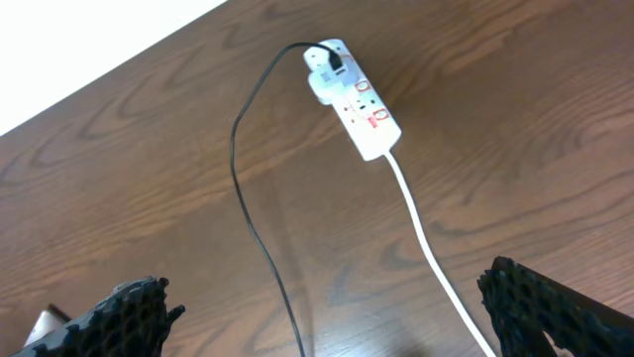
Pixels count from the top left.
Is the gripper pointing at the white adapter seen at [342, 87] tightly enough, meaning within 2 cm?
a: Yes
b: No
b
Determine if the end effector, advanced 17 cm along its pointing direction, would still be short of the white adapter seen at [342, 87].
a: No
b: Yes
b
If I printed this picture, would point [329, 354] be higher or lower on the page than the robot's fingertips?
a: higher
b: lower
b
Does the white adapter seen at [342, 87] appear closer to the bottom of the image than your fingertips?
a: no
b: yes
a
